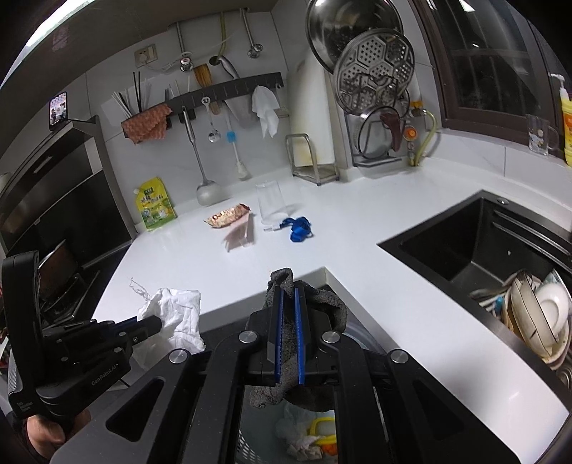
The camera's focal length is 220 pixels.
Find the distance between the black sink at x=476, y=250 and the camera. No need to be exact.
17 inches
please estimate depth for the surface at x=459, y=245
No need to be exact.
16 inches
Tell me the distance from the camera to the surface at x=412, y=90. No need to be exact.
21 inches
